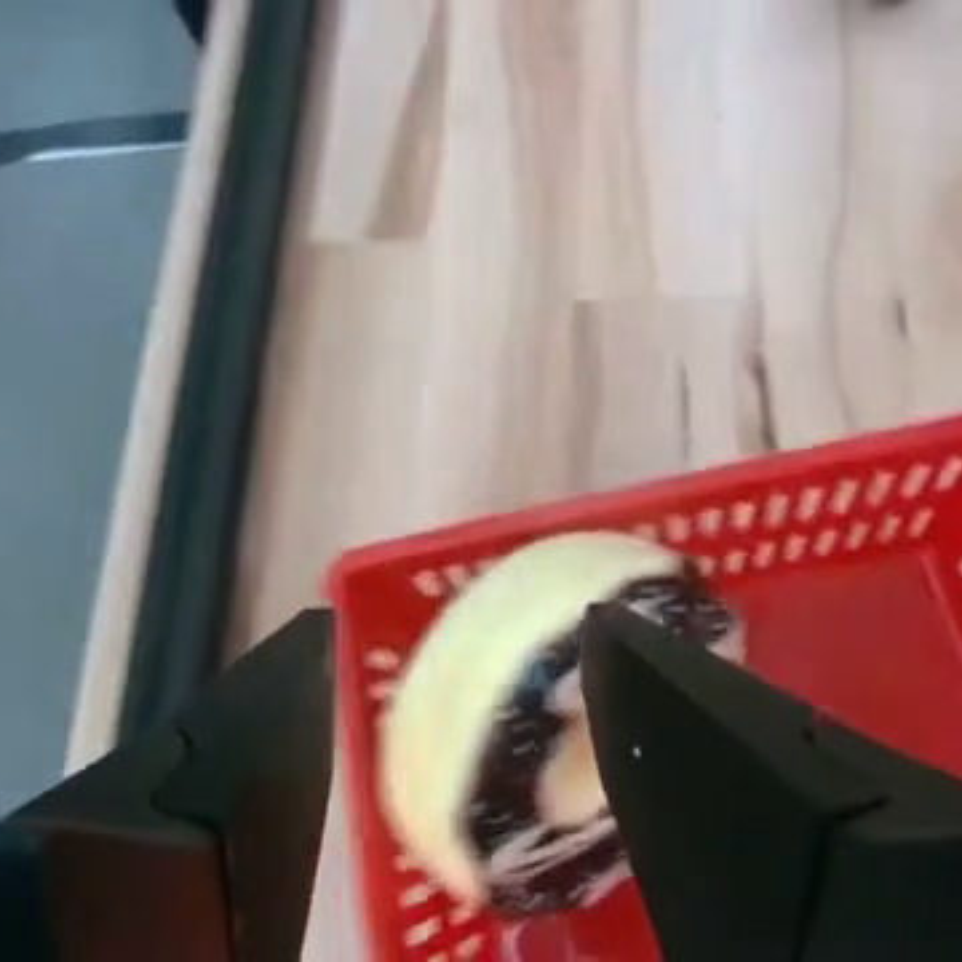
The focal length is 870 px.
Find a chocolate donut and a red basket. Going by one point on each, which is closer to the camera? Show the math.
Chocolate donut: at (487, 773), depth ≈ 14.6 cm
Red basket: at (933, 557), depth ≈ 20.4 cm
Depths: 14.6 < 20.4
Answer: chocolate donut
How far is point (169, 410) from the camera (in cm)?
26.4
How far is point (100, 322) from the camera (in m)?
1.39
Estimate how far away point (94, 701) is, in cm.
23.8
